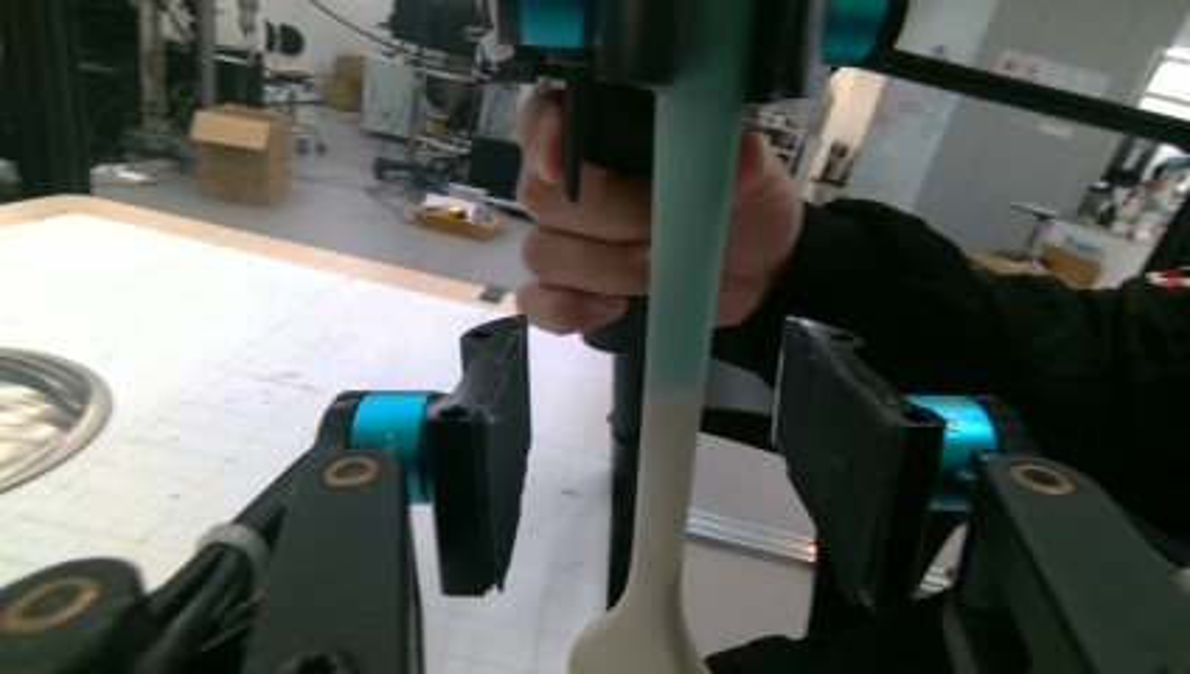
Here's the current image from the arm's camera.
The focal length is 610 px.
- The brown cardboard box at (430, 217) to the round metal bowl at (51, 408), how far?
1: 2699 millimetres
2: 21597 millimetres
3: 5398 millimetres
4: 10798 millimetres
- 1
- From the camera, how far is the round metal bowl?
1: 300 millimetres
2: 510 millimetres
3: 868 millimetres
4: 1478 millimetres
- 1
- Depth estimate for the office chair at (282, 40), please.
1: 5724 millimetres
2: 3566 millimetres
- 2
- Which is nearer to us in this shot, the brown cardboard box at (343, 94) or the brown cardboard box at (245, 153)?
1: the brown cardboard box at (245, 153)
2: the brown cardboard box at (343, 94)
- 1
